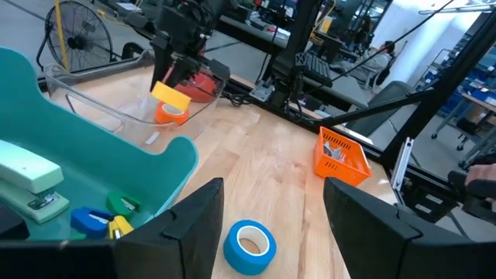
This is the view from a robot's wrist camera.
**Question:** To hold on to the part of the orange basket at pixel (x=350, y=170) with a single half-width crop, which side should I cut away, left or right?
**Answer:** Left.

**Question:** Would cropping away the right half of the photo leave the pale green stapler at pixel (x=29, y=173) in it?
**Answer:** Yes.

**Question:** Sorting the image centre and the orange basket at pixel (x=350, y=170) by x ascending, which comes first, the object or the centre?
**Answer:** The centre.

